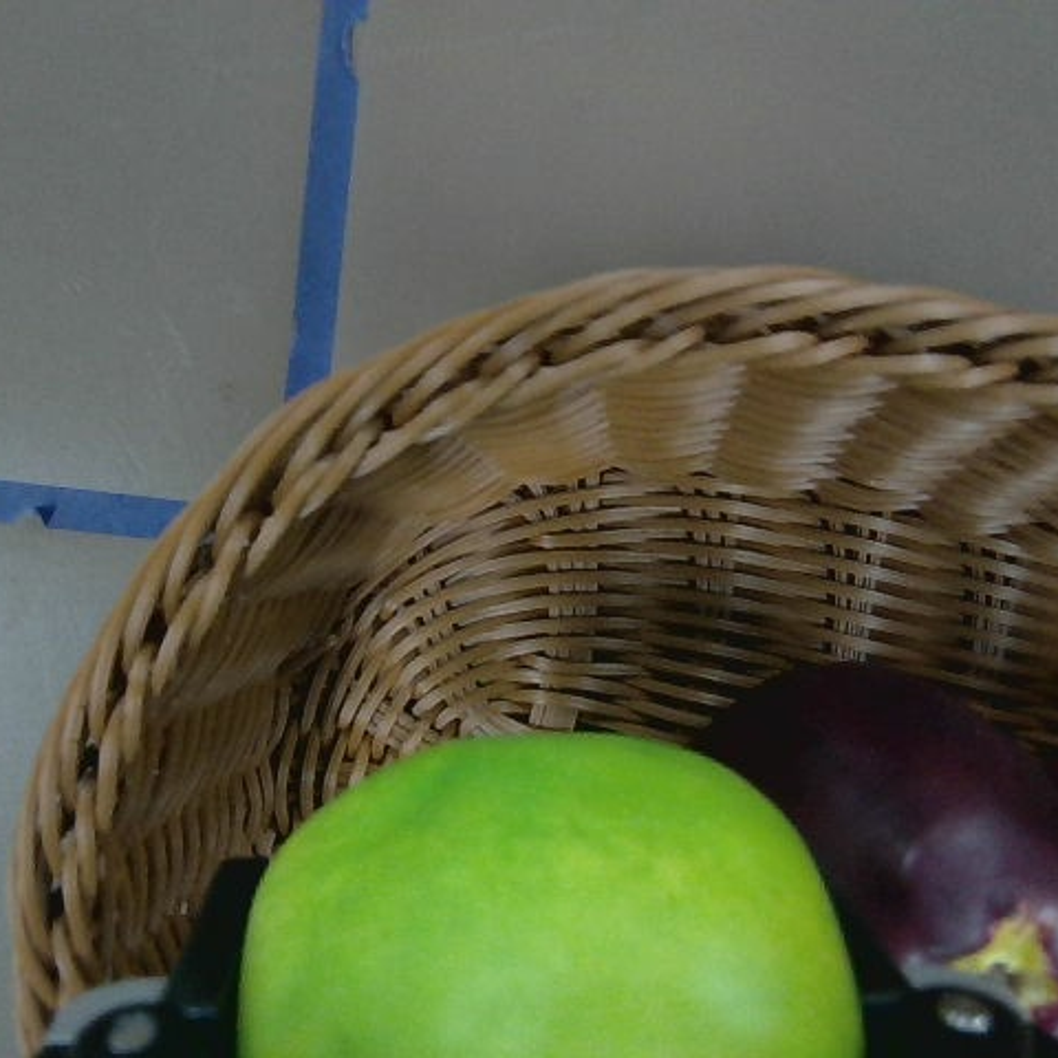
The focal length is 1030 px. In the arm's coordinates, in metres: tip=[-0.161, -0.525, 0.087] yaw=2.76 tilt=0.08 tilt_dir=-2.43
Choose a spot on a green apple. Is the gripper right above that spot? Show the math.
Green apple: pixel (552, 904)
Spot straight below the gripper: (509, 898)
Offset right in the image ~ 0.002 m
Offset up in the image ~ 0.013 m
Image right, in the arm's axes = (cos(yaw), sin(yaw)) = (cos(2.76), sin(2.76)) = (-0.928, 0.372)
Image up, in the arm's axes = (-sin(yaw), cos(yaw)) = (-0.372, -0.928)
Move = offset right * image right + offset up * image up = 0.002 * (-0.928, 0.372) + 0.013 * (-0.372, -0.928) = (-0.007, -0.011) m
New position = tip + move = (-0.161, -0.525) + (-0.007, -0.011) = (-0.168, -0.536) m
Length of the move = sqrt((-0.007)**2 + (-0.011)**2) = 0.013 m
Lined up (within 0.02 m)? 0.013 < 0.02, so yes
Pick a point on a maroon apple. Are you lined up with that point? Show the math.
Maroon apple: pixel (926, 827)
Spot straight below the gripper: (509, 898)
Offset right in the image ~ 0.071 m
Offset up in the image ~ 0.005 m
Image right, in the arm's axes = (cos(yaw), sin(yaw)) = (cos(2.76), sin(2.76)) = (-0.928, 0.372)
Image up, in the arm's axes = (-sin(yaw), cos(yaw)) = (-0.372, -0.928)
Move = offset right * image right + offset up * image up = 0.071 * (-0.928, 0.372) + 0.005 * (-0.372, -0.928) = (-0.068, 0.022) m
New position = tip + move = (-0.161, -0.525) + (-0.068, 0.022) = (-0.229, -0.503) m
Length of the move = sqrt((-0.068)**2 + 0.022**2) = 0.071 m
Lined up (within 0.02 m)? 0.071 >= 0.02, so no
